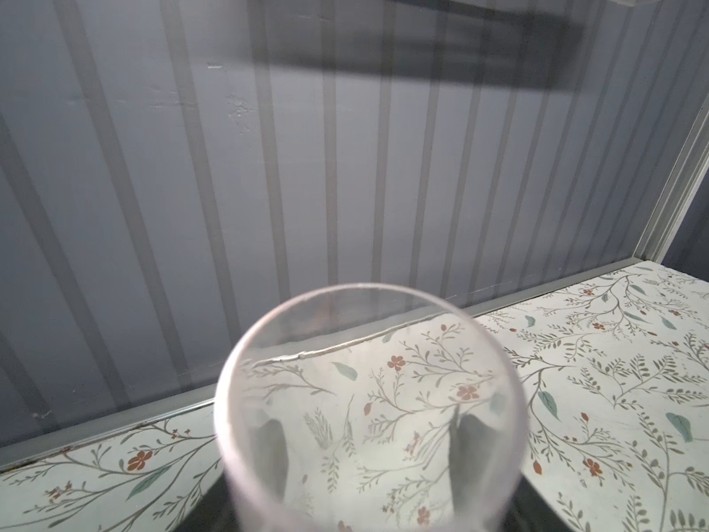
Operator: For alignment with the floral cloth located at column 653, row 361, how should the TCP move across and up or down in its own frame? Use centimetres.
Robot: 34.7 centimetres right; 16.8 centimetres down
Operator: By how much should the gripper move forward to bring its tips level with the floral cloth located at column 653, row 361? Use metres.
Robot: 0.207 metres
